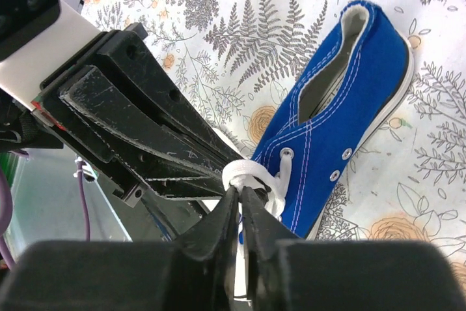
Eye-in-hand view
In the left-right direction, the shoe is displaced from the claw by 6.5 cm to the right.
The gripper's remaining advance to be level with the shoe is 5.7 cm.
